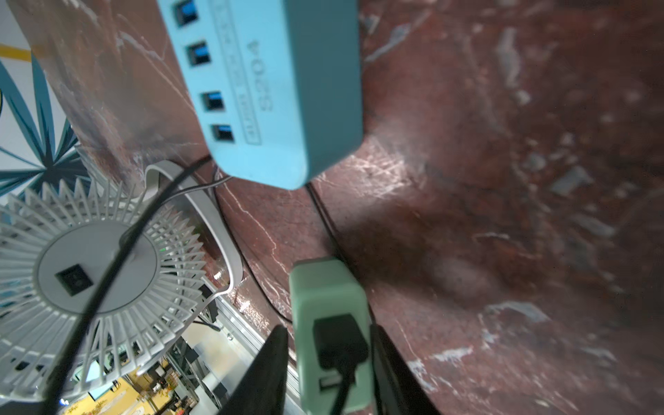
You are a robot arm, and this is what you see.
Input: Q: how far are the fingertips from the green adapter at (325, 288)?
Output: 0.9in
